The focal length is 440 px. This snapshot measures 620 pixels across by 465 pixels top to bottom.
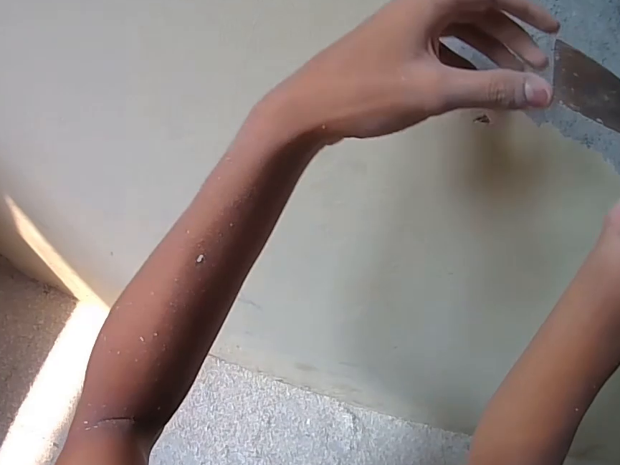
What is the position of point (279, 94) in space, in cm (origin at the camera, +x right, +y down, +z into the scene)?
(-1.5, -7.1, 22.1)

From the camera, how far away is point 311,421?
79.3 centimetres

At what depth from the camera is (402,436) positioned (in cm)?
81.6

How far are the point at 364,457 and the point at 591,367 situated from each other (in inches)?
26.05

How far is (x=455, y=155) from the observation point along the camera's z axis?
15.00 inches

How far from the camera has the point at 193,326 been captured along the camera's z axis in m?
0.263

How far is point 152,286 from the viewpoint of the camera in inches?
9.99

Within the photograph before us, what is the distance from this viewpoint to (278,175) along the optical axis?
23.6 centimetres

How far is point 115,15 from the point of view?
530 mm

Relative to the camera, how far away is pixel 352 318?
0.614 meters

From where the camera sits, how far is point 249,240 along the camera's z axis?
0.258 meters

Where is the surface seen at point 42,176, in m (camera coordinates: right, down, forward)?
(-0.405, -0.089, 0.581)

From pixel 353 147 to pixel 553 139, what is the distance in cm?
18.3

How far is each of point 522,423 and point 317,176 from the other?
290 millimetres

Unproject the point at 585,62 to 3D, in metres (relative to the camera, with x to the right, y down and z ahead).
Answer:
(0.140, -0.086, 0.180)

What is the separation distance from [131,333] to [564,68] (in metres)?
0.295

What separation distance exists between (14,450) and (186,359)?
24.46 inches
